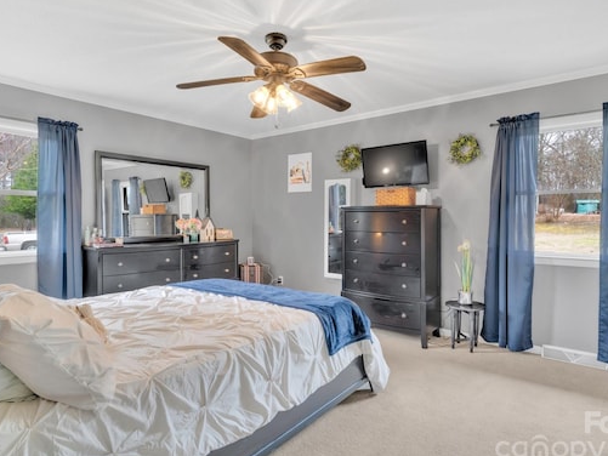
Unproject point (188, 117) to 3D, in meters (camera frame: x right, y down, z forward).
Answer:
(-1.47, -1.43, 5.01)

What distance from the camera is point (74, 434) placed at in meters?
1.35

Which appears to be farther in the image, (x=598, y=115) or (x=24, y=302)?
(x=598, y=115)

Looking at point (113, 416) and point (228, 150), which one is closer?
point (113, 416)

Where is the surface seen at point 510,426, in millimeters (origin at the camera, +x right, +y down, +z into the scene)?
(1296, 1242, 2368)

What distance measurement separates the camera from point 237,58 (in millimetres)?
3115

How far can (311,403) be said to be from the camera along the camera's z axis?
7.81 feet

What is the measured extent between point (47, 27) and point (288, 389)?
2851mm

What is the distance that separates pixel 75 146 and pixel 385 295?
3.60 m

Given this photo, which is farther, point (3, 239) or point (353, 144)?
point (353, 144)

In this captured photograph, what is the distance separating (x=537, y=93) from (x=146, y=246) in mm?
4309

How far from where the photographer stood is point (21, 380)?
1400mm

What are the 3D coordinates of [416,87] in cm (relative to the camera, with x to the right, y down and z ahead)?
(115, -142, 384)

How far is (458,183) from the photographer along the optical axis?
4.13 meters

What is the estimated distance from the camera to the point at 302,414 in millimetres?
2323

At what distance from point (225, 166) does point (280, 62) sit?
336 cm

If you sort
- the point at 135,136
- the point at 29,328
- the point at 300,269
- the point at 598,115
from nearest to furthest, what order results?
the point at 29,328 < the point at 598,115 < the point at 135,136 < the point at 300,269

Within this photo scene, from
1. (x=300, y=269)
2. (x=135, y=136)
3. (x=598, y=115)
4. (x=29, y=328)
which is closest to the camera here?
(x=29, y=328)

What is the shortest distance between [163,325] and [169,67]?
226 centimetres

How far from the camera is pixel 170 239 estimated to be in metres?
4.97

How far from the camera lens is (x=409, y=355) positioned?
11.9 ft

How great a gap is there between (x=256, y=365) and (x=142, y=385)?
1.91ft

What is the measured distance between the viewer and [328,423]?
2437mm
